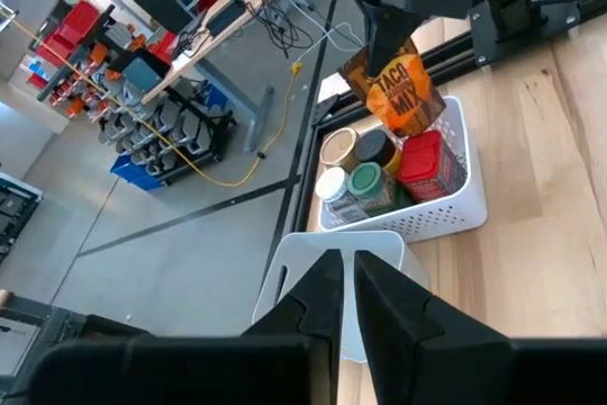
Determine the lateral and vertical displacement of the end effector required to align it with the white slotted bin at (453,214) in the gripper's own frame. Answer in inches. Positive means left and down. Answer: -5.4, 3.4
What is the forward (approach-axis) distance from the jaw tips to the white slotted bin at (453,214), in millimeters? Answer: 266
